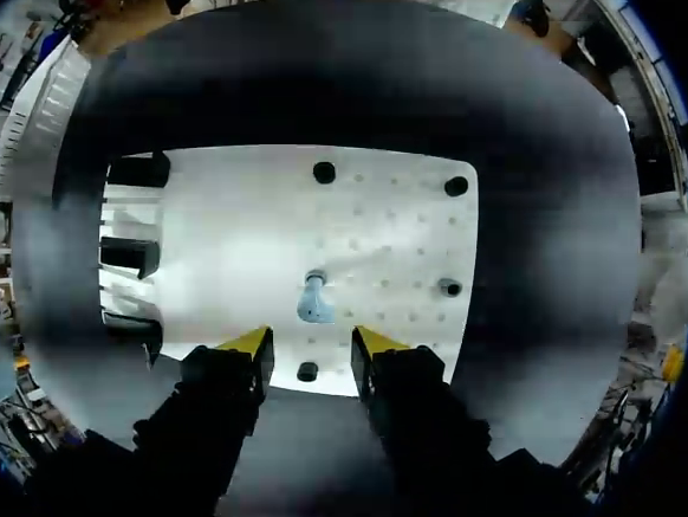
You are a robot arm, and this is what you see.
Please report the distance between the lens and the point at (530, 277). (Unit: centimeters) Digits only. 15.4
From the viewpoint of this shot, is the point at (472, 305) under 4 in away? no
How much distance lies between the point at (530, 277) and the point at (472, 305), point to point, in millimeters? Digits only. 59
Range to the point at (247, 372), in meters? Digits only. 0.074
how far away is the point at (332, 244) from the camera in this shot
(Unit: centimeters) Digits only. 14.4
